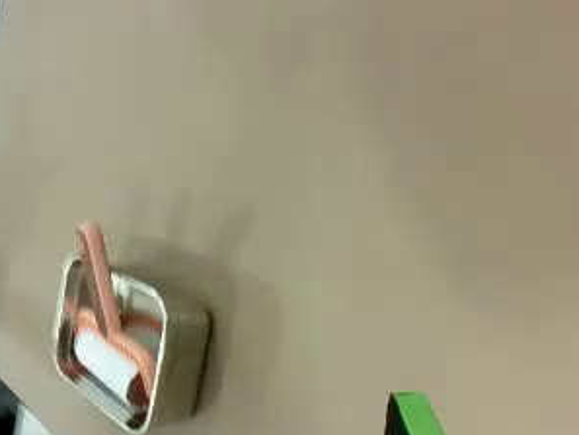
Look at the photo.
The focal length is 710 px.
[request] Would you say the table near column 451, row 82 lies more than 1000 mm from where the camera is?
[reply] no
[request] Would you say the pan near column 129, row 346 lies more than 1300 mm from where the camera is?
[reply] no
[request] Would you say the spot at pixel column 470, row 79 lies more than 300 mm from where the camera is?
[reply] yes
[request] Would you say the spot at pixel column 379, row 389 lies more than 350 mm from where the camera is?
[reply] yes
[request] Would you say the spot at pixel column 336, row 242 lies more than 1000 mm from where the camera is?
[reply] no
[request] Would you say the spot at pixel column 151, row 266 lies more than 1500 mm from where the camera is?
[reply] no
[request] Given the spot at pixel column 151, row 330 and the spot at pixel column 349, row 180, return the one farther from the camera.
[reply] the spot at pixel column 151, row 330
